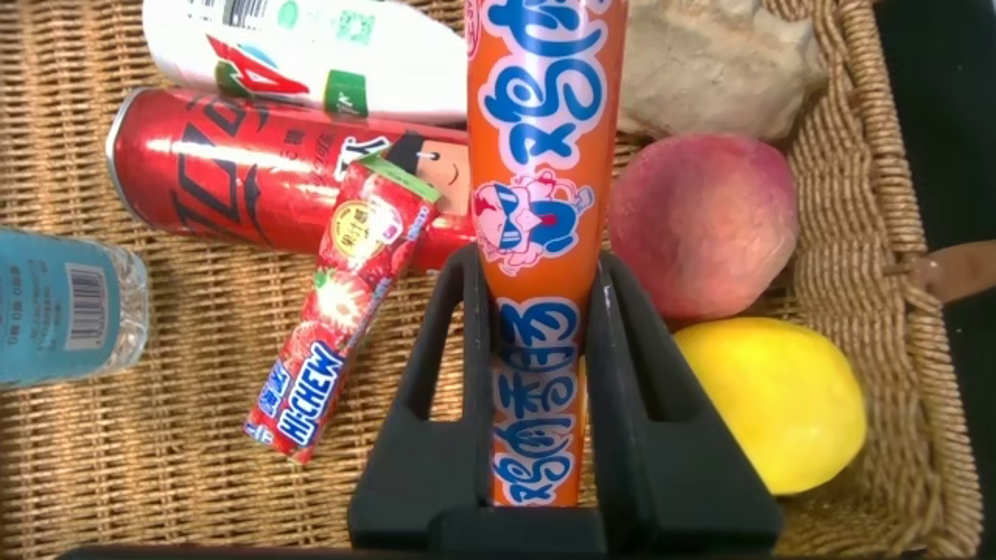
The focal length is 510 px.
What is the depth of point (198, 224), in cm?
19.2
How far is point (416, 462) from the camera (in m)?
0.072
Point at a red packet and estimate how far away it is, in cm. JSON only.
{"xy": [385, 207], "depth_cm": 16.6}
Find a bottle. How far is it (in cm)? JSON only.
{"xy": [73, 280], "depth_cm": 18.2}
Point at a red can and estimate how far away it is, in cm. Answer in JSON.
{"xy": [226, 165], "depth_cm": 18.0}
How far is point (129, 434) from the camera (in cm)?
22.6
